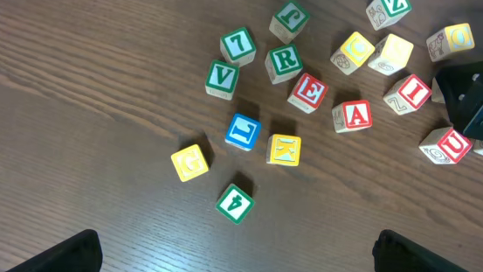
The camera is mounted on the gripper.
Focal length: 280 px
(1) If the yellow cube near (189, 162) is handed over to where the yellow-topped cube near (389, 59) sits, which way does it travel in the image, right or left?
Solution: Right
(2) To guard the red-lettered wooden cube near (307, 94) against a sideways collision with the yellow-topped cube near (389, 59), on which side of the red-lettered wooden cube near (307, 94) should a bumper go, right or left?
Solution: Right
(3) Measured horizontally, which is nearer the right border of the photo: the yellow cube near (189, 162) or the red-lettered wooden cube near (307, 94)?
Solution: The red-lettered wooden cube
(4) If fog creeps into the image from the bottom edge, which of the yellow-topped cube near (389, 59) or the yellow cube near (189, 162) is swallowed first?
Solution: The yellow cube
